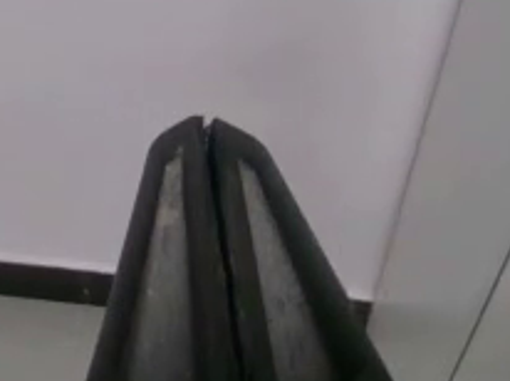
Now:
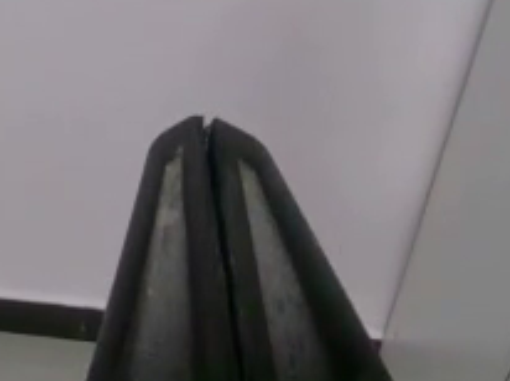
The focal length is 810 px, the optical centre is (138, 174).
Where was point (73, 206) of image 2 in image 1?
[77, 170]
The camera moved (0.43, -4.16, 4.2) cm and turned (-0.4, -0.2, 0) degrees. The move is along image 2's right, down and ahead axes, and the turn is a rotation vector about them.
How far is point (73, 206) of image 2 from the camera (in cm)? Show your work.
Match in image 1: (77, 170)
Lens distortion: small
Corrected for the turn = (77, 170) rotated by (0.4, 0.2, 0) degrees = (80, 164)
Disparity in y = 164 - 206 = -42 px
Pixels from centre = 164 - 174 = -10 px
Depth = (focal length * move down - pixels from centre * move ahead) / disparity = (810 * (-4.16) - (-10) * 4.2) / (-42) = (-3369.6 - (-42)) / (-42) = -3327.6 / (-42) = 79.2 cm
